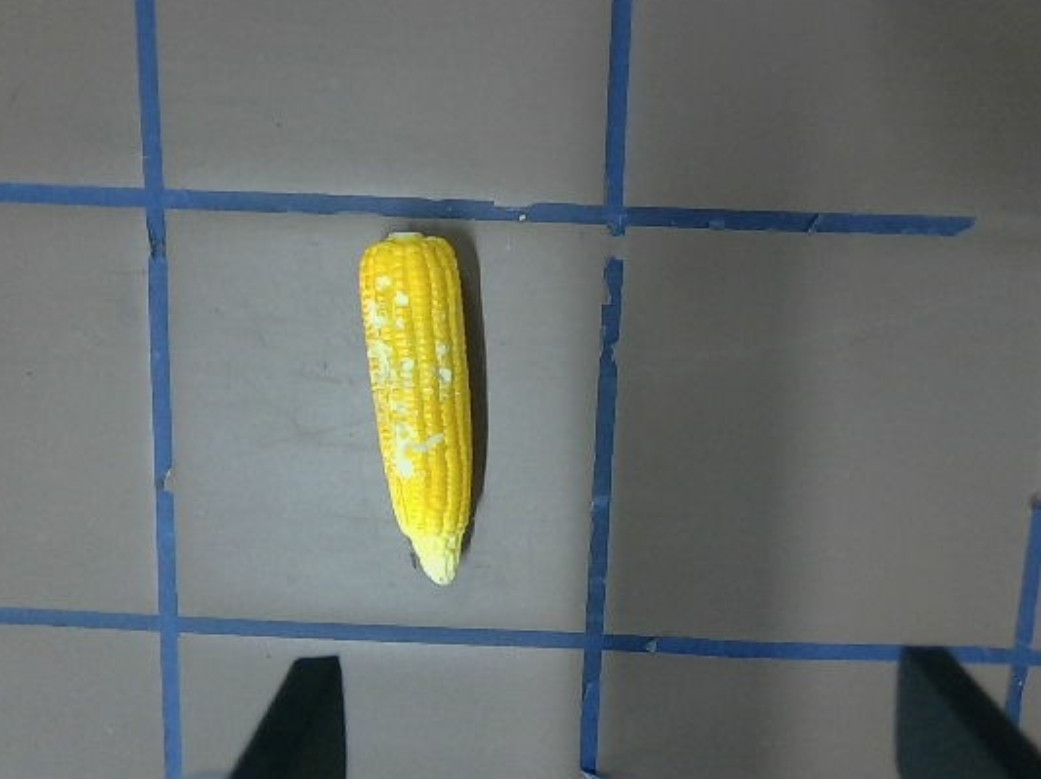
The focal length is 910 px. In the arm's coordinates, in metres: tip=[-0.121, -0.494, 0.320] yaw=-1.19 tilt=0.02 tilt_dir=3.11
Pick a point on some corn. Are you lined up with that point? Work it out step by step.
Corn: at (422, 407)
Spot straight below the gripper: (574, 378)
Offset right in the picture ≈ -0.074 m
Offset up in the picture ≈ -0.005 m
Picture right, in the arm's axes = (cos(yaw), sin(yaw)) = (cos(-1.19), sin(-1.19)) = (0.372, -0.928)
Picture up, in the arm's axes = (-sin(yaw), cos(yaw)) = (0.928, 0.372)
Move = offset right × picture right + offset up × picture up = -0.074 × (0.372, -0.928) + (-0.005) × (0.928, 0.372) = (-0.032, 0.067) m
New position = tip + move = (-0.121, -0.494) + (-0.032, 0.067) = (-0.153, -0.427) m
Distance to move = √((-0.032)² + 0.067²) = 0.074 m
Lined up (within 0.02 m)? 0.074 ≥ 0.02, so no
